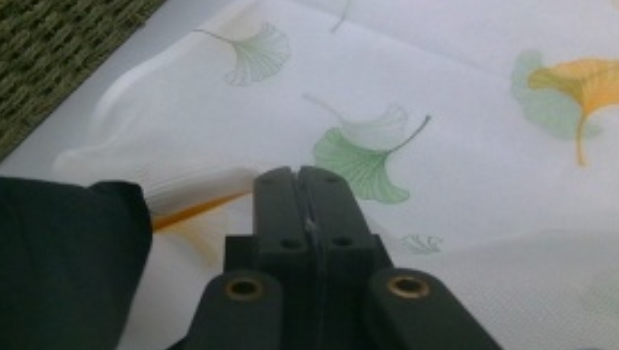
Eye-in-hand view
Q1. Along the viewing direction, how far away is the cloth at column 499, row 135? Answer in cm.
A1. 24.0 cm

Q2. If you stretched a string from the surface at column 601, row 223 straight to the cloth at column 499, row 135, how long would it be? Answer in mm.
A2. 56 mm

